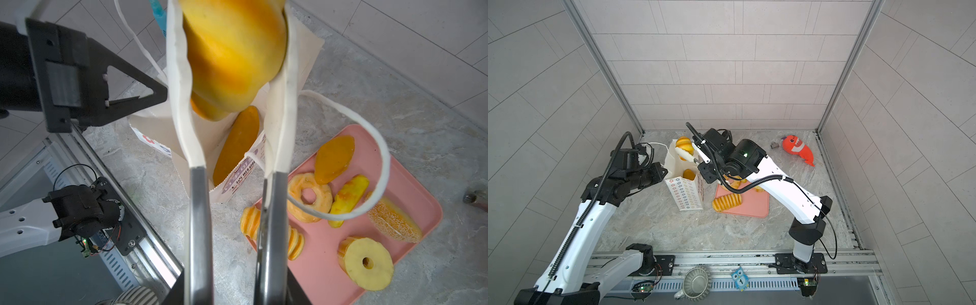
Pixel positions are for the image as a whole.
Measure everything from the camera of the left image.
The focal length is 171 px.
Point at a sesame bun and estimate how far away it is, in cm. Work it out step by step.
Position in the image: (393, 221)
Opposite edges: (386, 235), (405, 213)
Size in pixels = √((405 − 386)² + (235 − 213)²) = 29 px
Real size ≈ 5.4 cm
Depth = focal length × real size / size in pixels = 171 × 5.4 / 29 = 31.8 cm
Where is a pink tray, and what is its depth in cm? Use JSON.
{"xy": [330, 264], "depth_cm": 37.7}
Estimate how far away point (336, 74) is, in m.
0.465
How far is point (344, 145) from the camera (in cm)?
38.2
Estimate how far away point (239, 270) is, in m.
0.395
